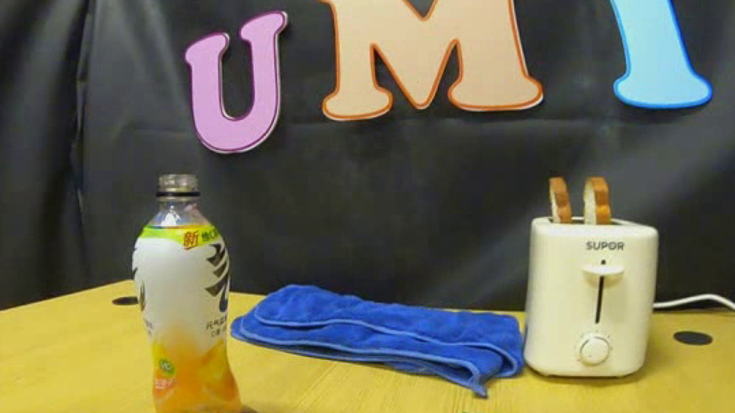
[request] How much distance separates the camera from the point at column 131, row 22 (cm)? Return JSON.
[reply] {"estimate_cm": 96.6}
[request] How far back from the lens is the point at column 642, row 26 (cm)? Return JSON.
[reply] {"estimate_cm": 59.0}
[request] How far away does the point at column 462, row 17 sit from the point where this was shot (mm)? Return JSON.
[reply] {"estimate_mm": 709}
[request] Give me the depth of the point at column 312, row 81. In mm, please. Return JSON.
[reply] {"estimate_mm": 799}
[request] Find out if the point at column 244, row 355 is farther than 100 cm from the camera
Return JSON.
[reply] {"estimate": false}
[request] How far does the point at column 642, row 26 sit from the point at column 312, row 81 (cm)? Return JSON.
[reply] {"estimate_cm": 62.7}
